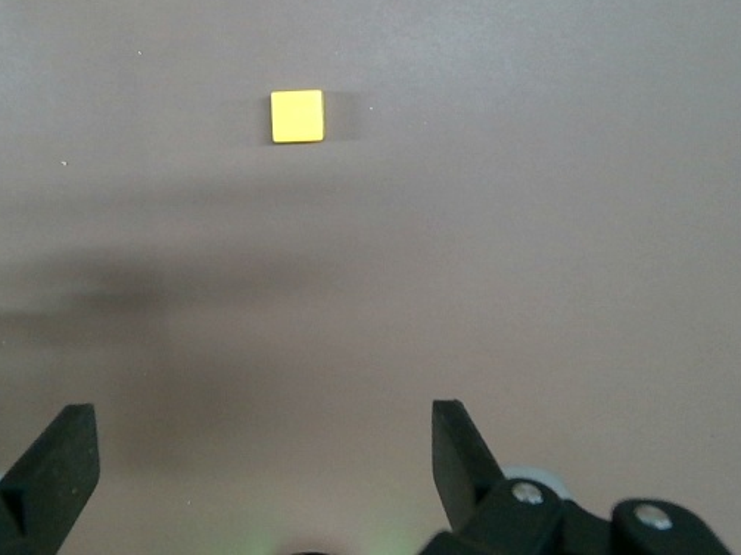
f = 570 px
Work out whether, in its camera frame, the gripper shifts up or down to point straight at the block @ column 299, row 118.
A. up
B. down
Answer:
A
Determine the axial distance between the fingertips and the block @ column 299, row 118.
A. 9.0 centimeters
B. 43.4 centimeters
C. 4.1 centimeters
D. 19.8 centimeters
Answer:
B
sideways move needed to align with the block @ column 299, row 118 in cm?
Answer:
Right by 1.2 centimeters
